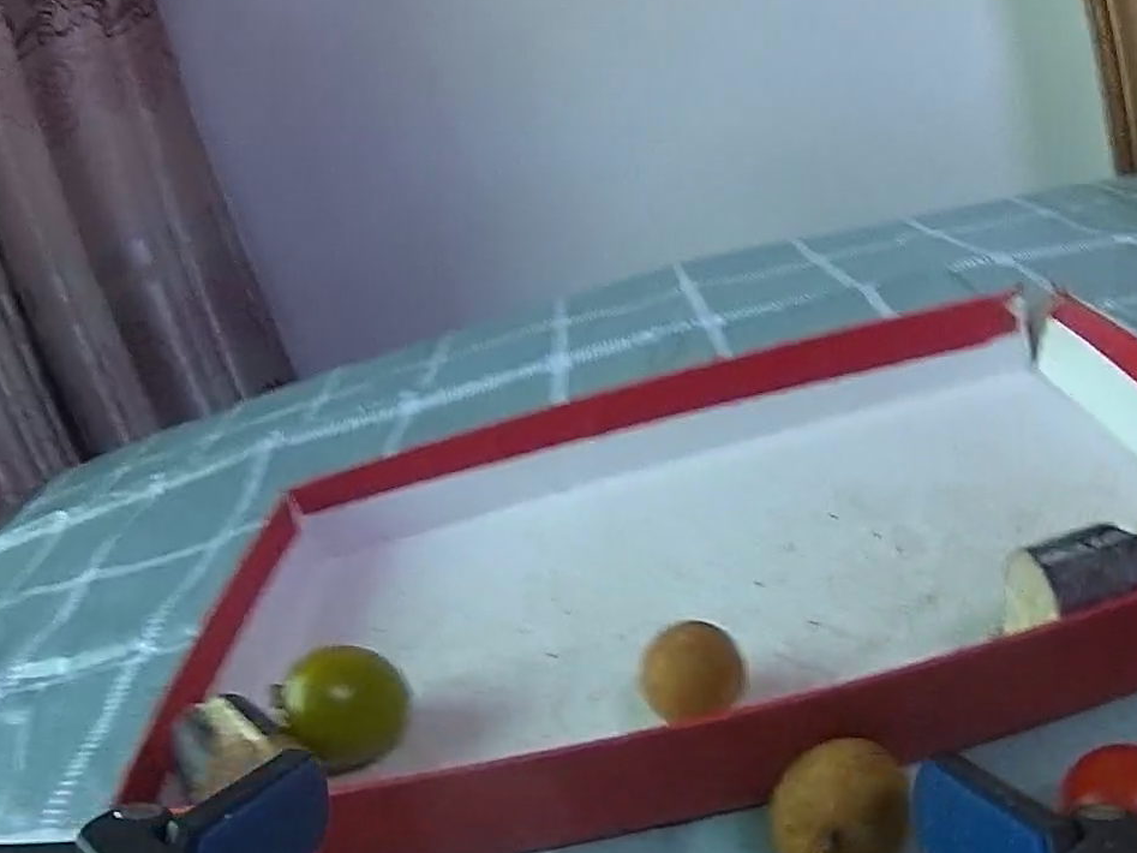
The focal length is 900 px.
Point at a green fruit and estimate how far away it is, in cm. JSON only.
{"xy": [343, 699], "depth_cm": 22.4}
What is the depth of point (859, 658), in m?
0.225
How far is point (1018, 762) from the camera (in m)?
0.179
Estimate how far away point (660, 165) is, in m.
1.080
